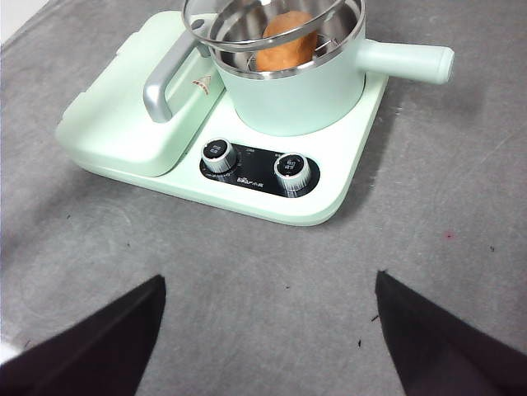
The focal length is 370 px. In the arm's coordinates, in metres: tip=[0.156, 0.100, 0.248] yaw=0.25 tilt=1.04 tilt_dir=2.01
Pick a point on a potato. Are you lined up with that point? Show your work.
Potato: at (283, 58)
Where the gripper would land if lowered straight down: below the image
Gap right in the image ≈ -0.016 m
Gap up in the image ≈ 0.266 m
Image right, in the arm's axes = (cos(yaw), sin(yaw)) = (cos(0.25), sin(0.25)) = (0.969, 0.247)
Image up, in the arm's axes = (-sin(yaw), cos(yaw)) = (-0.247, 0.969)
Move = gap right × image right + gap up × image up = -0.016 × (0.969, 0.247) + 0.266 × (-0.247, 0.969) = (-0.081, 0.254) m
New position = tip + move = (0.156, 0.100) + (-0.081, 0.254) = (0.075, 0.354) m
Distance to move = √((-0.081)² + 0.254²) = 0.267 m
Lined up (within 0.02 m)? 0.267 ≥ 0.02, so no
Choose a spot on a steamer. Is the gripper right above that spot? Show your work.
Steamer: at (288, 91)
Where the gripper would land if lowered straight down: below the image
Gap right in the image ≈ -0.015 m
Gap up in the image ≈ 0.235 m
Image right, in the arm's axes = (cos(yaw), sin(yaw)) = (cos(0.25), sin(0.25)) = (0.969, 0.247)
Image up, in the arm's axes = (-sin(yaw), cos(yaw)) = (-0.247, 0.969)
Move = gap right × image right + gap up × image up = -0.015 × (0.969, 0.247) + 0.235 × (-0.247, 0.969) = (-0.073, 0.224) m
New position = tip + move = (0.156, 0.100) + (-0.073, 0.224) = (0.083, 0.324) m
Distance to move = √((-0.073)² + 0.224²) = 0.236 m
Lined up (within 0.02 m)? 0.236 ≥ 0.02, so no
